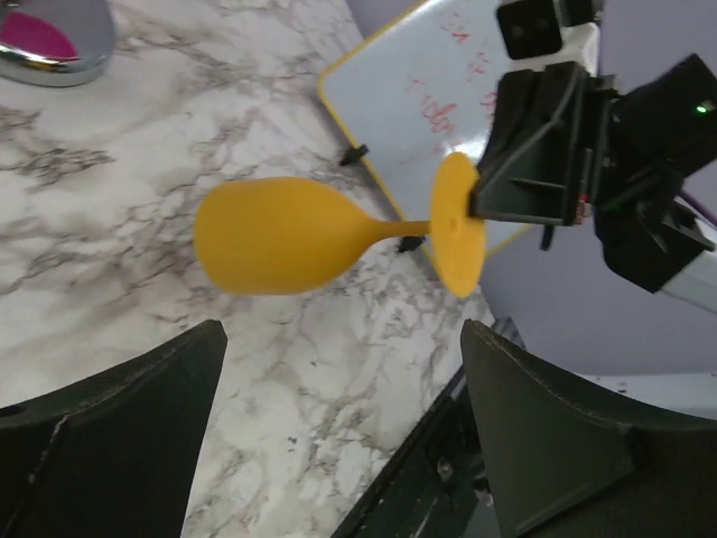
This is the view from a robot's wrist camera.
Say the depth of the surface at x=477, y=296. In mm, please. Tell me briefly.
801 mm or so.
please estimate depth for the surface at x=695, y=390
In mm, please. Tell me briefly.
444 mm, roughly.
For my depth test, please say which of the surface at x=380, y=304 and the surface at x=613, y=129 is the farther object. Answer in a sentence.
I think the surface at x=380, y=304.
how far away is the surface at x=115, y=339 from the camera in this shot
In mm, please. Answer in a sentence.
It's 315 mm away.
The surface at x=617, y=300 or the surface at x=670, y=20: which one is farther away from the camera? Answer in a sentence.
The surface at x=617, y=300 is more distant.
